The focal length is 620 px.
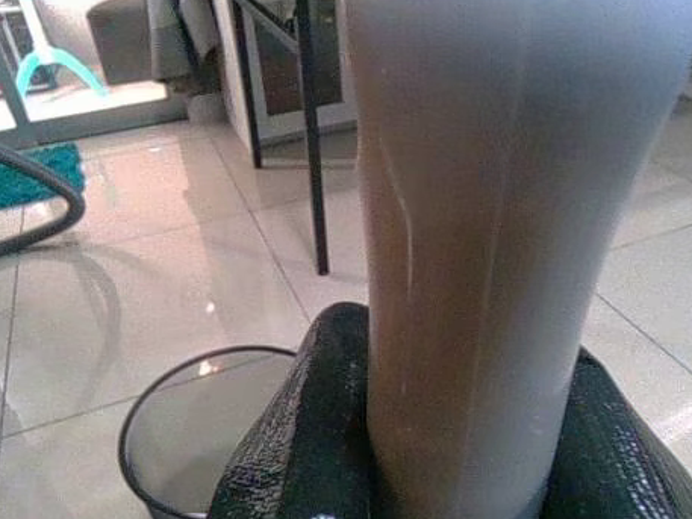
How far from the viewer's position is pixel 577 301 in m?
0.051

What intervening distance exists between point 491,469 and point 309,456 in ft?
0.056

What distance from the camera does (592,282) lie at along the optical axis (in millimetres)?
52

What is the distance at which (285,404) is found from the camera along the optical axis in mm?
65

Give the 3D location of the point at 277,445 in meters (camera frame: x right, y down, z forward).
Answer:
(-0.007, 0.018, 0.060)

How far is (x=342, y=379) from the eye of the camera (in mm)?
65

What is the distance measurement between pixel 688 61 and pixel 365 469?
46 mm

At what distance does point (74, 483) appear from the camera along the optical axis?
34.82 inches

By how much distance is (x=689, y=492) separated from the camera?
0.187ft

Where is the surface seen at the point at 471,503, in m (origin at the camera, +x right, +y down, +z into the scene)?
(0.012, 0.023, 0.058)

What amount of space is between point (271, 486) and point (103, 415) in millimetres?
1024

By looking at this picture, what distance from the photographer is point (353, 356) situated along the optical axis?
0.222 ft

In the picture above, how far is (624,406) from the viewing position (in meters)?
0.064

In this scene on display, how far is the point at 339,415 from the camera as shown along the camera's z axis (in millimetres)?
62

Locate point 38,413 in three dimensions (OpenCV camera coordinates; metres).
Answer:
(-0.484, 0.245, 0.995)
